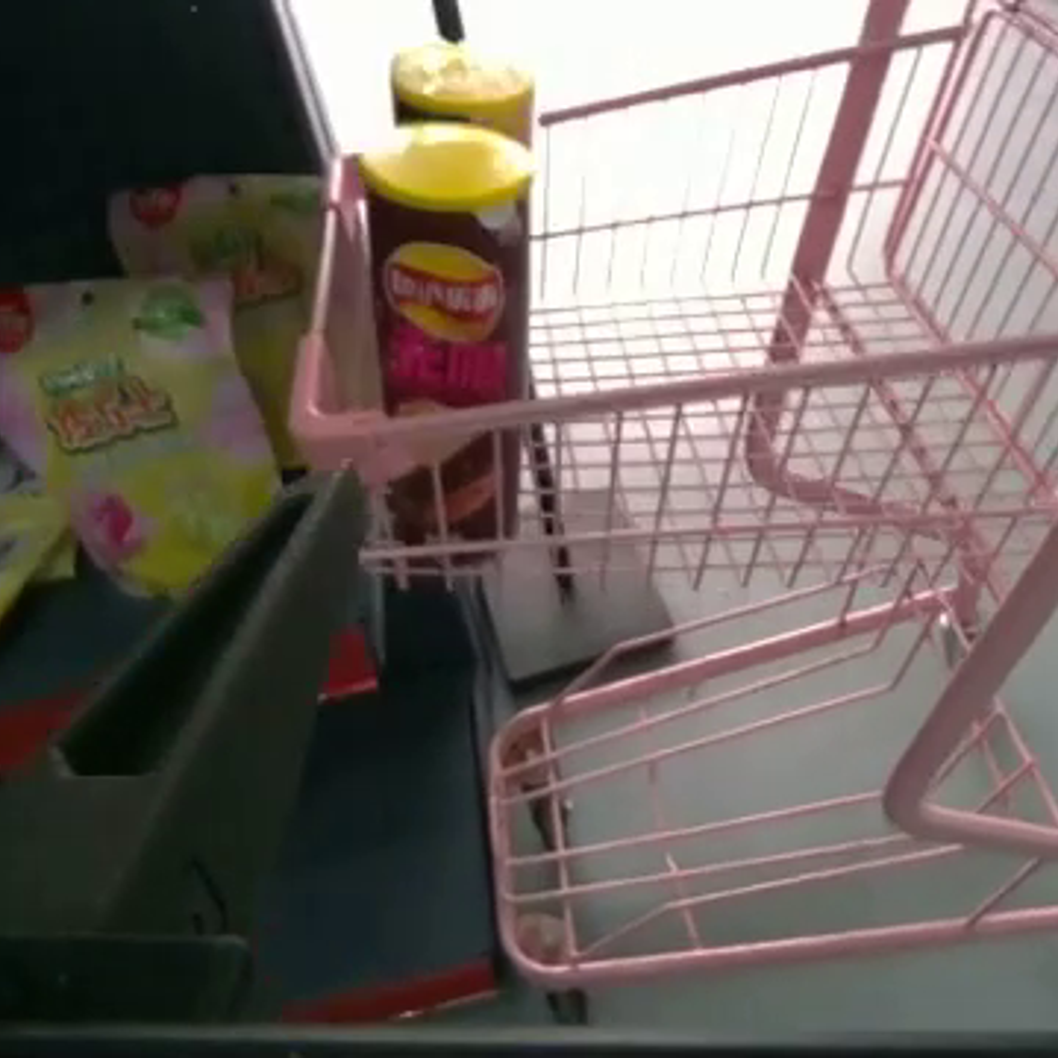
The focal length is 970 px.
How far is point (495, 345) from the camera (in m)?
0.418
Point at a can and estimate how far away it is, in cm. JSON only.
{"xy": [454, 86], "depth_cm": 44.3}
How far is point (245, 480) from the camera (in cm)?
60.1
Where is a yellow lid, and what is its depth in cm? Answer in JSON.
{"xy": [454, 166], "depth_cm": 37.4}
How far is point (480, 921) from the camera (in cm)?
87.4
